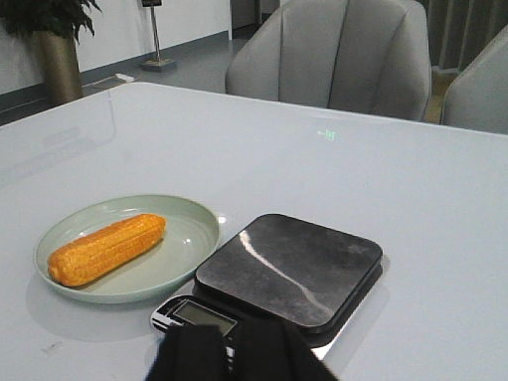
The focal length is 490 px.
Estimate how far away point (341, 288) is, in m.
0.414
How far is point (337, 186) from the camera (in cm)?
65.9
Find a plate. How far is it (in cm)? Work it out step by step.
Pixel: (156, 273)
Endpoints: (36, 267), (219, 231)
Span in the image = √((219 - 36)² + (267 - 231)²) = 187 px
Physical span ≈ 19.1 cm
Depth = focal length × physical span / span in the image = 490 × 19.1 / 187 = 50.0 cm
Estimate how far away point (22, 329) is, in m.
0.454
